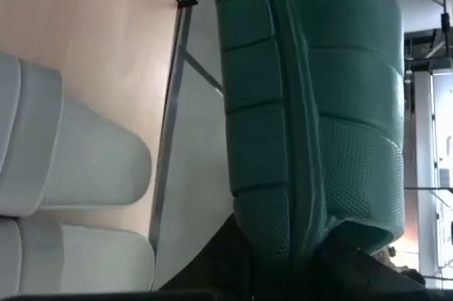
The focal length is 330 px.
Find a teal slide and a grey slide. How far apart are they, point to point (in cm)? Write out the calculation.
Teal slide: pixel (312, 41), depth ≈ 9.6 cm
Grey slide: pixel (2, 257), depth ≈ 17.8 cm
Gap across the image ≈ 17.8 cm
Depth gap = 17.8 − 9.6 = 8.2 cm
Distance = √(gap across the image² + depth gap²) = √(17.8² + 8.2²) = 19.6 cm
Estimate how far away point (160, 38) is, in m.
0.40
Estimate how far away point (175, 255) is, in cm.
210.7
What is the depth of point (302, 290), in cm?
8.3
